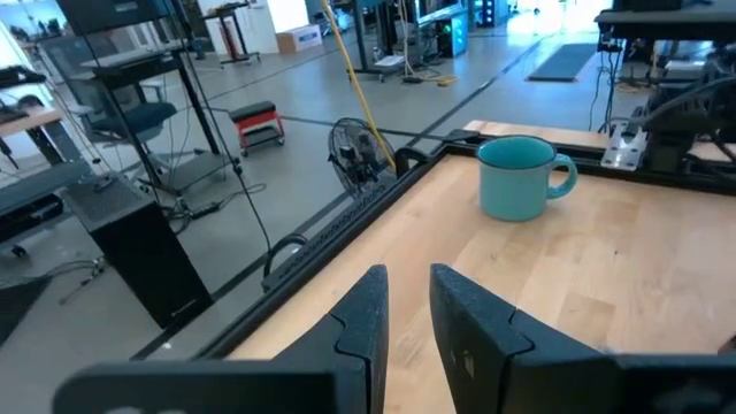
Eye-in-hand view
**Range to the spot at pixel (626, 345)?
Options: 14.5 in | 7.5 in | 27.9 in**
14.5 in

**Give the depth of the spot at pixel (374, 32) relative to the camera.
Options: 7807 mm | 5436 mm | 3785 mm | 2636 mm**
5436 mm

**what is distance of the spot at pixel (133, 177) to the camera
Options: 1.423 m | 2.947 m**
2.947 m

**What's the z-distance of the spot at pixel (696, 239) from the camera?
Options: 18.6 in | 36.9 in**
18.6 in

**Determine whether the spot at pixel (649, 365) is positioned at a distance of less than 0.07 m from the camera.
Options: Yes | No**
Yes

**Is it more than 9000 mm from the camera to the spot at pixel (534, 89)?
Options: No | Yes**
No

